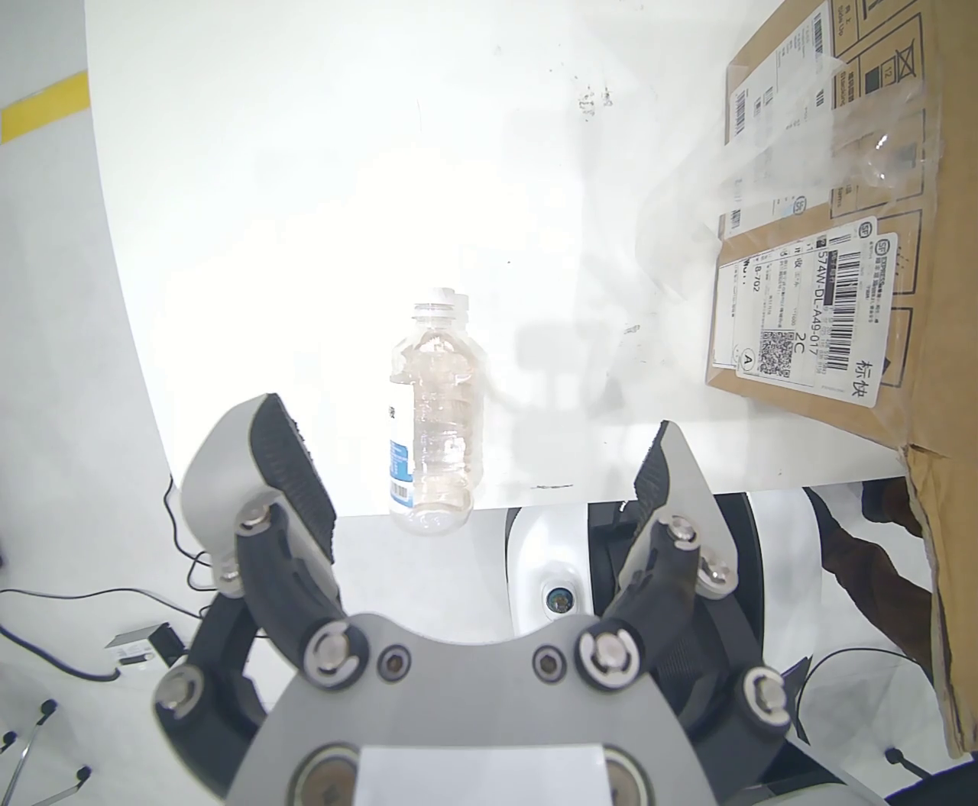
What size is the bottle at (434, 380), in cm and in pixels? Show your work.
Real size ≈ 18.9 cm
Edges: (429, 534), (437, 289)
Size in pixels = √((437 − 429)² + (534 − 289)²) = 245 px
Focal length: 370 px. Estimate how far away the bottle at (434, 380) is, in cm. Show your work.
Distance from the camera = focal length × real size / size in pixels = 370 × 18.9 / 245 = 28.5 cm
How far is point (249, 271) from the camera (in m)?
0.30
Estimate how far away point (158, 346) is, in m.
0.32
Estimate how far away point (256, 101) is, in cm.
27.0
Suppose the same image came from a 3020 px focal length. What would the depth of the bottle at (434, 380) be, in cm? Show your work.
Distance from the camera = focal length × real size / size in pixels = 3020 × 18.9 / 245 = 233.0 cm
